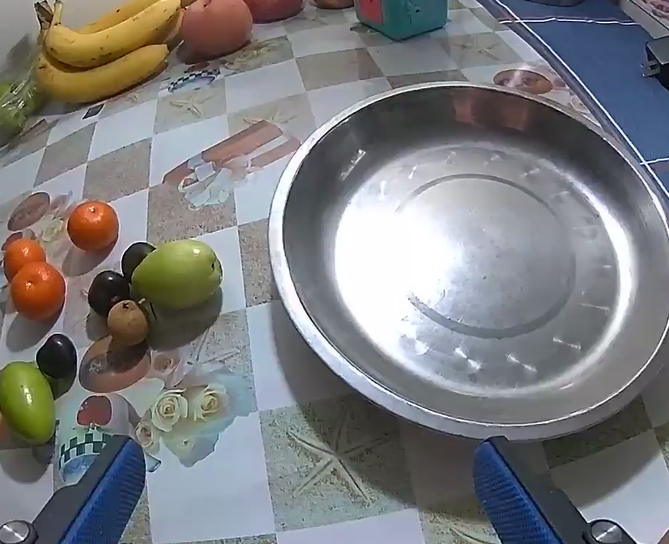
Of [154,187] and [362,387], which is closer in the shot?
[362,387]

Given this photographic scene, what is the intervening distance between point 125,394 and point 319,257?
0.136m

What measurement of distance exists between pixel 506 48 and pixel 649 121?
146 millimetres

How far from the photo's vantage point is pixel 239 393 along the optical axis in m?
0.218

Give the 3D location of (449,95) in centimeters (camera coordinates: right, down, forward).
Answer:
(8.0, -12.2, 28.3)

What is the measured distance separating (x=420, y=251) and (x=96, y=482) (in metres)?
0.208

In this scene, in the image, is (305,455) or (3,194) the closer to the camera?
(305,455)

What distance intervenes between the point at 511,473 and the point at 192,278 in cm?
18.8

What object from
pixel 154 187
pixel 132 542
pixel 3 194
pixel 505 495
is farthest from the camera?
pixel 3 194

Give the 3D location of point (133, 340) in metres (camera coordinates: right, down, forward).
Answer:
(-0.113, 0.037, 0.229)

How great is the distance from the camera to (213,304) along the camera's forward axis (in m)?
0.251

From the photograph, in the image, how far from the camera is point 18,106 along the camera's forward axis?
0.392 metres

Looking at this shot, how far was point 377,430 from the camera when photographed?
0.657ft

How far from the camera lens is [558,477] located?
17.4cm

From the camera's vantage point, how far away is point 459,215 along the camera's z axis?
262mm

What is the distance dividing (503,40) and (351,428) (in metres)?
0.379

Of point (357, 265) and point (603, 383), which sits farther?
point (357, 265)

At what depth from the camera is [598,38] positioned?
0.372m

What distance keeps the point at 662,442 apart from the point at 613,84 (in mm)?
315

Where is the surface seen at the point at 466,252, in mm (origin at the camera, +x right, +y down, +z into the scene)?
(76, -12, 248)

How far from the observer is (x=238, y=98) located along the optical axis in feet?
1.164

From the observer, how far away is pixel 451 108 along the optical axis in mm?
286

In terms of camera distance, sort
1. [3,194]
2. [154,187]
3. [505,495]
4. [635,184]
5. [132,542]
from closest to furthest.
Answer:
[505,495] → [132,542] → [635,184] → [154,187] → [3,194]
